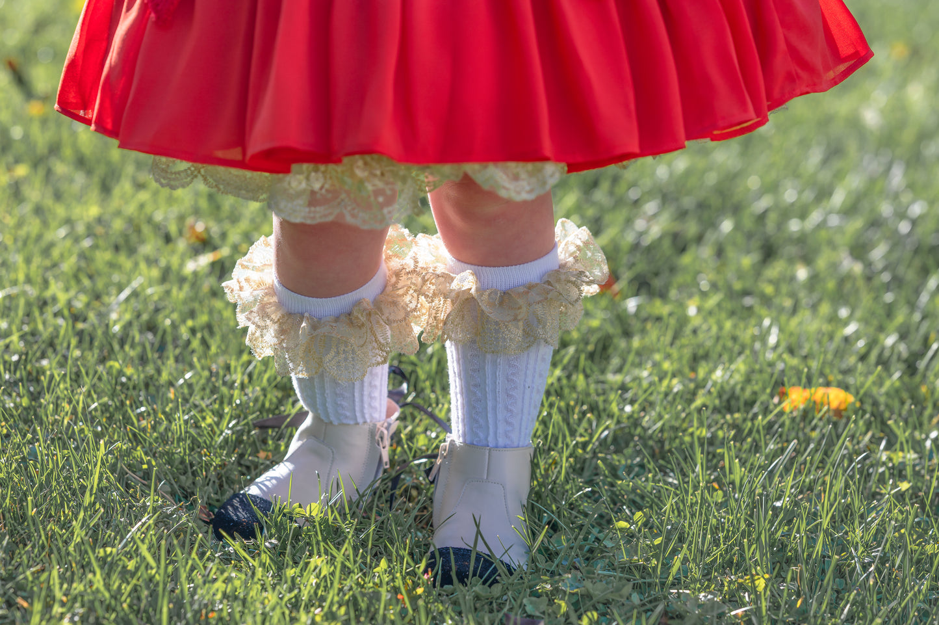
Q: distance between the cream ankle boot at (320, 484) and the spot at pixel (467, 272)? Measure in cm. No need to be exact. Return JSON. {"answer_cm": 19}
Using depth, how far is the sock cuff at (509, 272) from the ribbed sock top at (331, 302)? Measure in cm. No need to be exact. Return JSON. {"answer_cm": 12}
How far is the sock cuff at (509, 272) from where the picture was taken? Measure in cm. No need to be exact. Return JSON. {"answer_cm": 90}
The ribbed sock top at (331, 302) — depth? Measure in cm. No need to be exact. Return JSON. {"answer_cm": 90}
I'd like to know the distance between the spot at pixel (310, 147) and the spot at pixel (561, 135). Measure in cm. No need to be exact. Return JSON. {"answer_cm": 15}
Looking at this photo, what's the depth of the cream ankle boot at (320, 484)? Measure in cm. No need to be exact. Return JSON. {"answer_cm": 94}
